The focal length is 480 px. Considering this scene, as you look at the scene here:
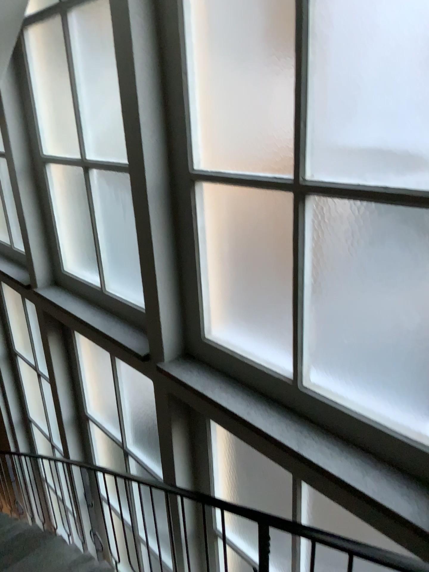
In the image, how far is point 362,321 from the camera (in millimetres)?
1675

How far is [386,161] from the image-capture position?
1.46 meters

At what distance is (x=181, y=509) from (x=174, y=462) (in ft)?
1.53

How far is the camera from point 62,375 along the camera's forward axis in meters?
3.97

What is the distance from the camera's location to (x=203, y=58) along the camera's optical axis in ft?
6.48

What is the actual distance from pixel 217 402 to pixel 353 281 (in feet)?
2.84

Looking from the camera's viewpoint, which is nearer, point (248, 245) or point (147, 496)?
point (248, 245)

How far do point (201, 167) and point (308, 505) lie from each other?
5.25 feet

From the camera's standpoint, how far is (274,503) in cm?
229

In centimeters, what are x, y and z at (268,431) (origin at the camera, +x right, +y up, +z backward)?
(22, -62, -195)

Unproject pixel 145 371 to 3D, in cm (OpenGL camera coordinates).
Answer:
(-38, -51, -267)

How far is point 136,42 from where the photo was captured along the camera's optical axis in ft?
6.68

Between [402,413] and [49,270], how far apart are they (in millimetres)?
2912

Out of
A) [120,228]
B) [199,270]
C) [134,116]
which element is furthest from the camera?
[120,228]

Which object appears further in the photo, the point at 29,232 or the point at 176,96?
the point at 29,232

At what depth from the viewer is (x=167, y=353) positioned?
2469mm

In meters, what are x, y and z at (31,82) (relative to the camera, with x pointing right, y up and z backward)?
(-1.26, 1.36, -3.29)

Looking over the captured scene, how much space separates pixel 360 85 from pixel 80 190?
233 centimetres

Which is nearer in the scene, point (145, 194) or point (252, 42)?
point (252, 42)

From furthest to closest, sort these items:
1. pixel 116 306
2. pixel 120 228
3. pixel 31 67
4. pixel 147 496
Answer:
pixel 31 67 → pixel 116 306 → pixel 120 228 → pixel 147 496

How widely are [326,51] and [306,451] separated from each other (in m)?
1.43

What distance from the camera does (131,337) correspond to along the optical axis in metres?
2.90

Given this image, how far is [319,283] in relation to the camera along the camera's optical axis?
5.85ft
